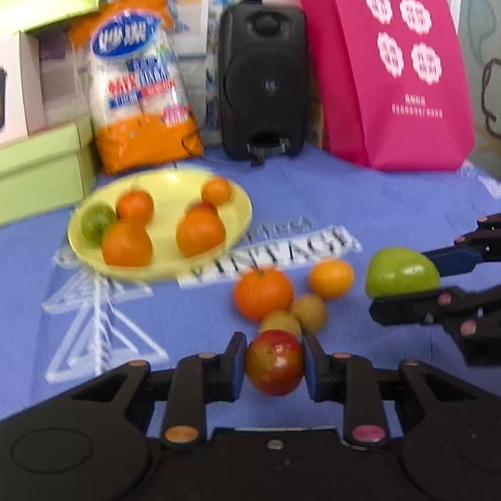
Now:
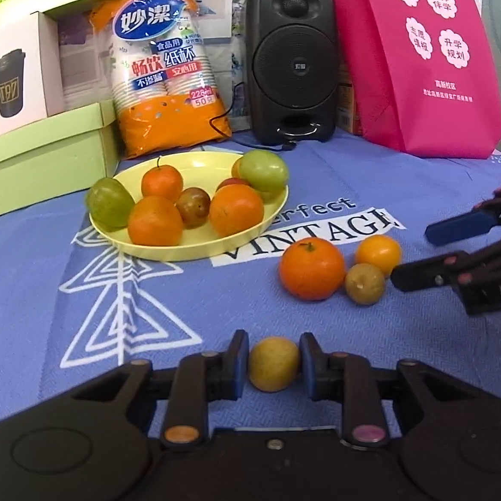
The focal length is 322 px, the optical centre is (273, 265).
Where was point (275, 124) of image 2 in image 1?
[245, 141]
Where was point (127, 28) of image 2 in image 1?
[105, 47]
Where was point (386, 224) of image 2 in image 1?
[343, 243]
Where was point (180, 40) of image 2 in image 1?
[154, 59]
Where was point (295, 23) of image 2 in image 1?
[266, 42]
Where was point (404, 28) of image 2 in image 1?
[376, 45]
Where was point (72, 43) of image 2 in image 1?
[52, 59]
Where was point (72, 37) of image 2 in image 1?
[52, 52]
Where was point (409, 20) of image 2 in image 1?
[380, 36]
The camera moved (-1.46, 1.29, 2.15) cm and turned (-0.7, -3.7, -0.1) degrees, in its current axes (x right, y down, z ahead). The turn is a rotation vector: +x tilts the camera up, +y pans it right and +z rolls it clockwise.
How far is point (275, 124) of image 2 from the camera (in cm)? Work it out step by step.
Same point in image 1: (245, 141)
Lens distortion: too large to triangulate
Depth by eye ≈ 41.5 cm
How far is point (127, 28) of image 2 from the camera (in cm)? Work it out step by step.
Same point in image 1: (105, 47)
Lens distortion: too large to triangulate
Depth by eye ≈ 30.0 cm
